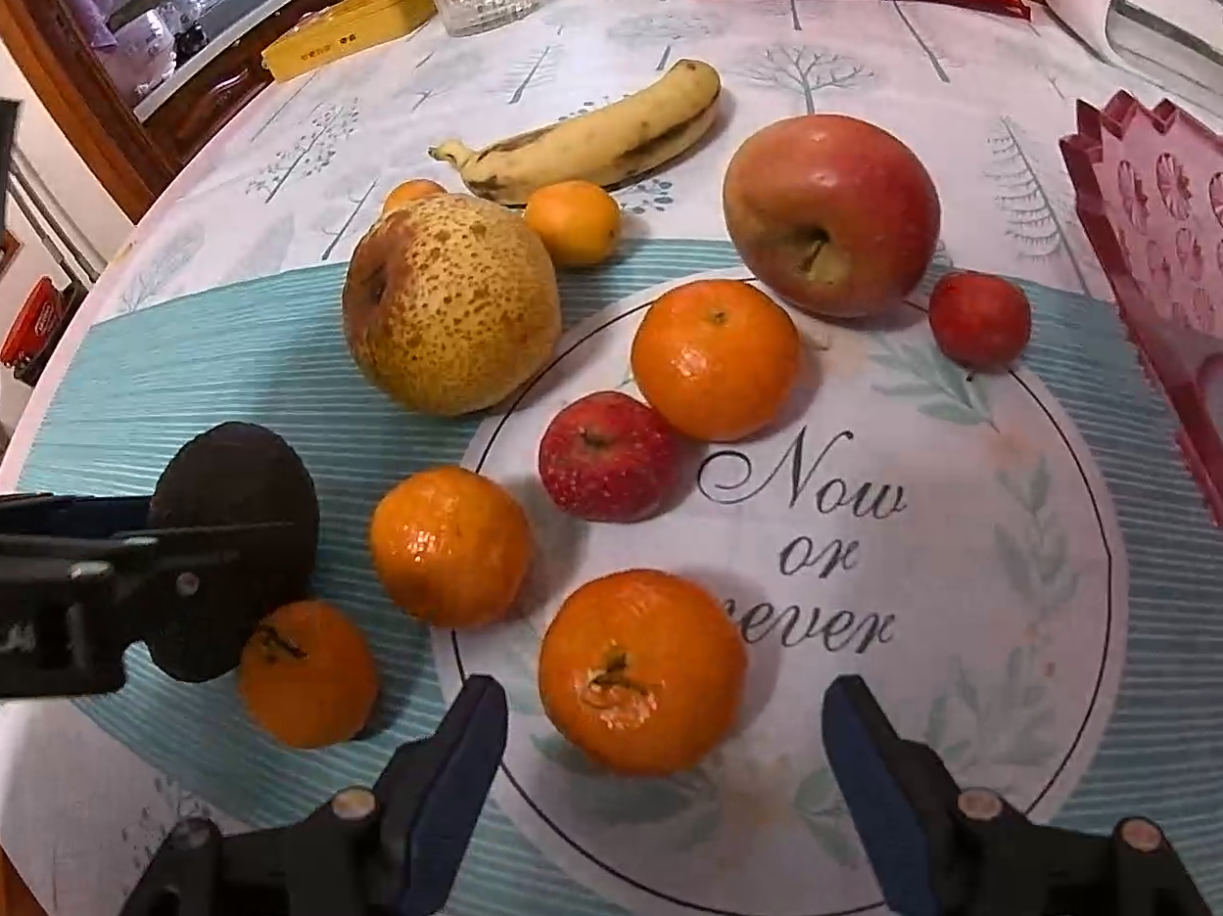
Q1. Compare the depth of the spotted pear and the tangerine. Which is farther?
A: the spotted pear
B: the tangerine
A1. A

Q2. Compare the depth of the large apple and the banana. Which is farther?
A: the large apple
B: the banana
A2. B

Q3. For the tangerine, is its width over 2 centimetres?
A: Yes
B: No
A3. A

